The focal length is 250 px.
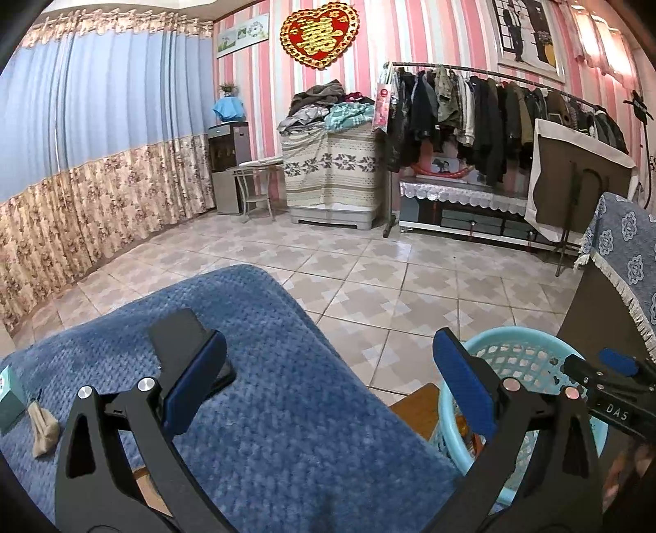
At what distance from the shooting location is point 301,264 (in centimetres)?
155.0

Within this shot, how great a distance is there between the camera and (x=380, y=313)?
110.1 cm

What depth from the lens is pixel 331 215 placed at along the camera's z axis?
79.90 inches

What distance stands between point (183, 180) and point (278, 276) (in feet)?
6.062

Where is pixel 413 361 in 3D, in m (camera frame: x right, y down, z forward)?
(0.314, 0.365, 0.838)

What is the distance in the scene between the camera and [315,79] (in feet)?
6.462

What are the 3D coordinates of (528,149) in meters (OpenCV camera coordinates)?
(1.382, -0.770, 1.208)

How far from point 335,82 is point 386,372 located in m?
2.148

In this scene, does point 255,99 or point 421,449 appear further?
point 255,99

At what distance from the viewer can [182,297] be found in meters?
0.360

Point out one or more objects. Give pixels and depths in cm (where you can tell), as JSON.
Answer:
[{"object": "blue knitted cloth", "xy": [267, 369], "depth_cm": 25.6}, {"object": "teal box", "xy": [10, 396]}, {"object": "small beige scrap", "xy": [43, 429]}]

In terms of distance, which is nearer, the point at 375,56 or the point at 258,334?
the point at 258,334

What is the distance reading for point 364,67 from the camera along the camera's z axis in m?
1.763

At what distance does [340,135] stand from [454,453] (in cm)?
189.9

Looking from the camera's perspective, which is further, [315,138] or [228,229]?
[228,229]

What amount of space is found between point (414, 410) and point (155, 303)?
1.674 feet

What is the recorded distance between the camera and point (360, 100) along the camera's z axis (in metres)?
1.766

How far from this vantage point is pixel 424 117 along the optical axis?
4.619 feet
